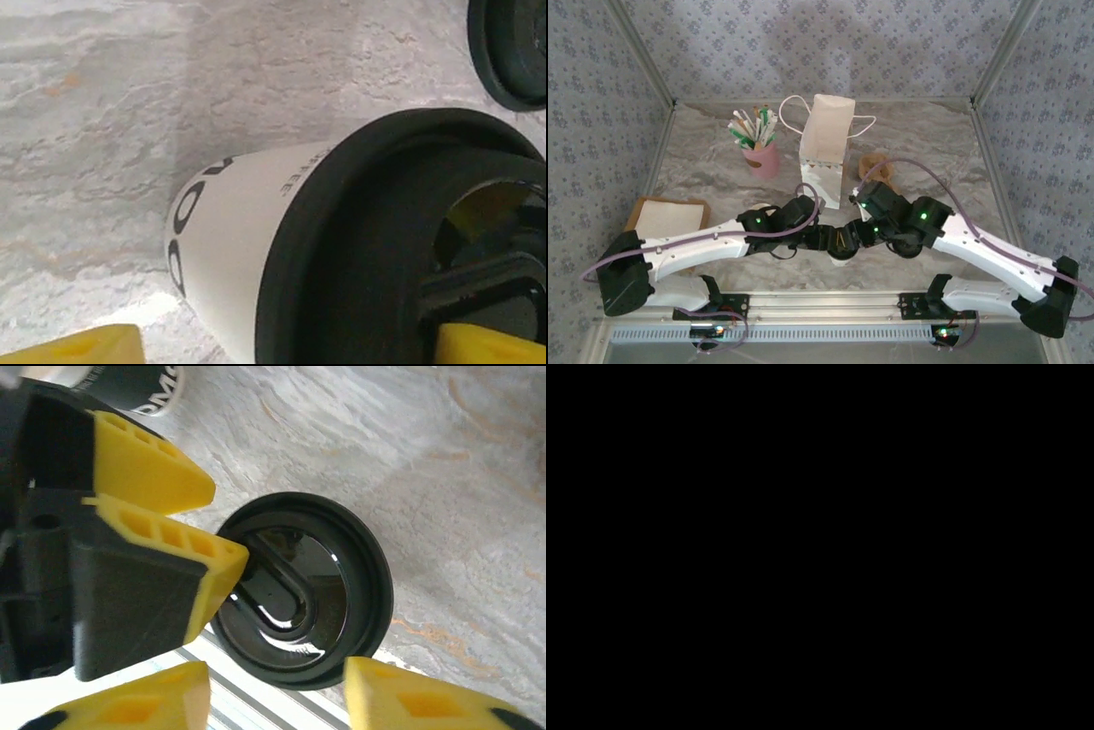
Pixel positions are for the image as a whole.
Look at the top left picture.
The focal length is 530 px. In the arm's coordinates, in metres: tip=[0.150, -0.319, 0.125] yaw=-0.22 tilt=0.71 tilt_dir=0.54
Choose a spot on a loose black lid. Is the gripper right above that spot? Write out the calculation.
Loose black lid: pixel (535, 26)
Where the gripper would land: (288, 352)
Error right in the image ≈ 0.204 m
Error up in the image ≈ 0.104 m
Image right, in the arm's axes = (cos(yaw), sin(yaw)) = (cos(-0.22), sin(-0.22)) = (0.976, -0.218)
Image up, in the arm's axes = (-sin(yaw), cos(yaw)) = (0.218, 0.976)
Move = error right × image right + error up × image up = 0.204 × (0.976, -0.218) + 0.104 × (0.218, 0.976) = (0.222, 0.057) m
Target = tip + move = (0.150, -0.319) + (0.222, 0.057) = (0.372, -0.262) m
Distance to move = √(0.222² + 0.057²) = 0.229 m
Lined up (within 0.02 m)? 0.229 ≥ 0.02, so no
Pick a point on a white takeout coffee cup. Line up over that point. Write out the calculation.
White takeout coffee cup: pixel (228, 250)
Where the gripper would land: (288, 352)
Error right in the image ≈ 0.007 m, ignoring height (the point only appears left of the landing spot because of the viewpoint)
Error up in the image ≈ 0.012 m
Image right, in the arm's axes = (cos(yaw), sin(yaw)) = (cos(-0.22), sin(-0.22)) = (0.976, -0.218)
Image up, in the arm's axes = (-sin(yaw), cos(yaw)) = (0.218, 0.976)
Move = error right × image right + error up × image up = 0.007 × (0.976, -0.218) + 0.012 × (0.218, 0.976) = (0.009, 0.010) m
Target = tip + move = (0.150, -0.319) + (0.009, 0.010) = (0.159, -0.309) m
Distance to move = √(0.009² + 0.010²) = 0.013 m
Lined up to begin with (within 0.02 m)? 0.013 < 0.02, so yes
